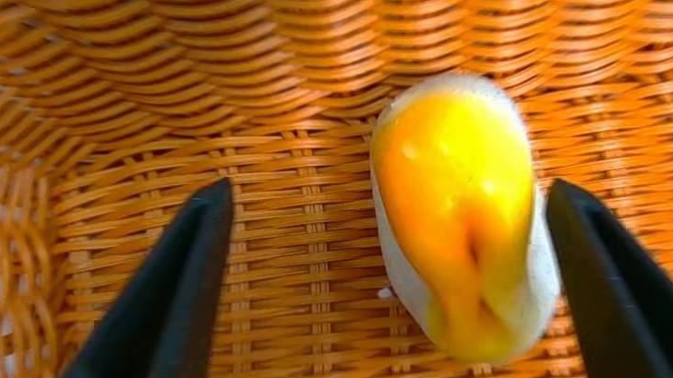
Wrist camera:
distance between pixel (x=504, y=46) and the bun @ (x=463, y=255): 65 mm.
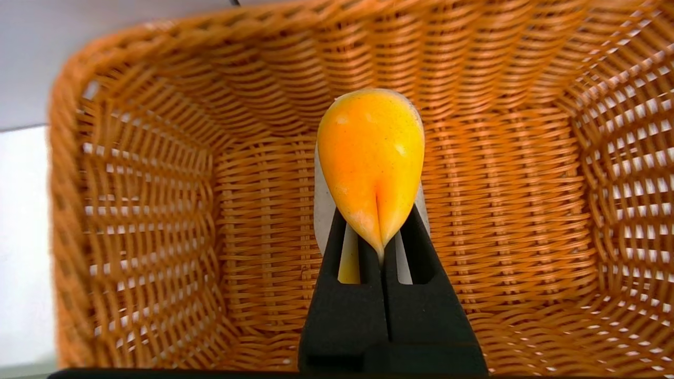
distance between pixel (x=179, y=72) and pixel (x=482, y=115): 174 mm.
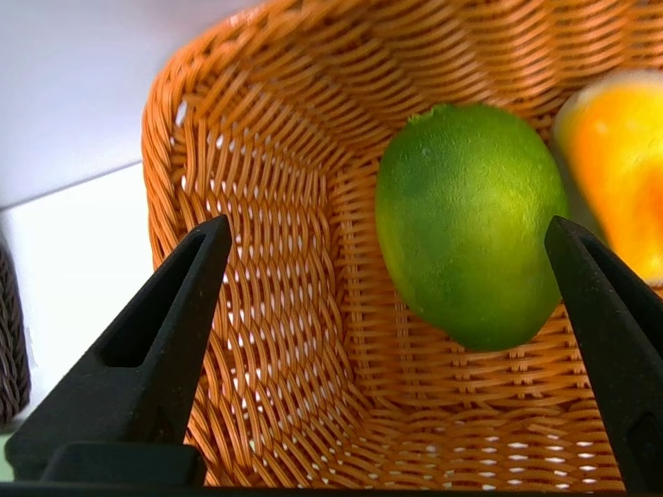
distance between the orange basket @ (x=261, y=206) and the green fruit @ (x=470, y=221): 90 mm.
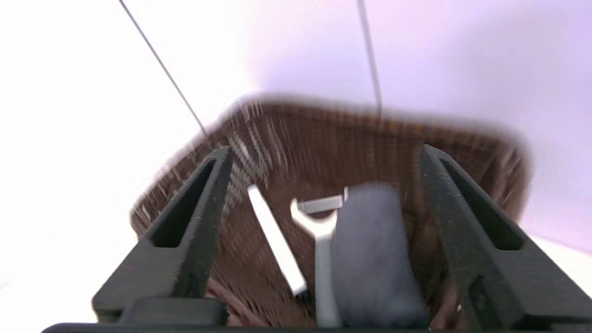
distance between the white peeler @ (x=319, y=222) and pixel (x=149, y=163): 337 mm.
